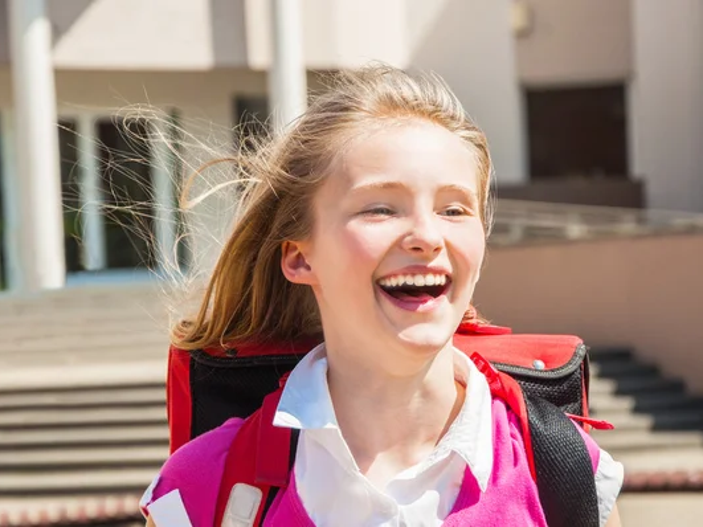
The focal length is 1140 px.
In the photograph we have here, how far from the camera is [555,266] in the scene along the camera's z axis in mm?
11486

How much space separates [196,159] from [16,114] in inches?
457

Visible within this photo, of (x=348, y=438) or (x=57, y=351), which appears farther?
(x=57, y=351)

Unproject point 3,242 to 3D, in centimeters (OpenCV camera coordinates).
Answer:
(-448, -26, 1472)

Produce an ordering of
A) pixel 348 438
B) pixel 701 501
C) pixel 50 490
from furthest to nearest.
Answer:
pixel 50 490
pixel 701 501
pixel 348 438

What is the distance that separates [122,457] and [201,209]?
6.45m

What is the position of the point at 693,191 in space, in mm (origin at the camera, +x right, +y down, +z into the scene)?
(4853, -1025, 16135)

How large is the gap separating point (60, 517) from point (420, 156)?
1.25 metres

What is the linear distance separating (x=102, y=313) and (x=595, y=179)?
7.45m

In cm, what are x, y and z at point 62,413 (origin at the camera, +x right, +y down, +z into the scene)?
(-232, 121, 917)

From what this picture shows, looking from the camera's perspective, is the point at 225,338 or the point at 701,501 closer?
the point at 225,338

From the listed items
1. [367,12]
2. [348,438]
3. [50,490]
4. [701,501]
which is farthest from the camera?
[367,12]

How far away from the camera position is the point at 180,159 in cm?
208

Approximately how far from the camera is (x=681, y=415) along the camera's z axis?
965 centimetres

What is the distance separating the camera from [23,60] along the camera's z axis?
13269 mm

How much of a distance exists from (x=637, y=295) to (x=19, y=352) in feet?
20.0

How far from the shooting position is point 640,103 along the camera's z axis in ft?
54.0

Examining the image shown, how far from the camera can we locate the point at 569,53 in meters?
16.4

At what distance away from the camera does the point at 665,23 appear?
16.1 meters

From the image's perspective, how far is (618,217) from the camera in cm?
1506

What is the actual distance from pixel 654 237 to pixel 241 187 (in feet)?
28.9

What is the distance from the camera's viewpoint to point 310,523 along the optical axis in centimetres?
170

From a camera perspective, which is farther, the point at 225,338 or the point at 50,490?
the point at 50,490
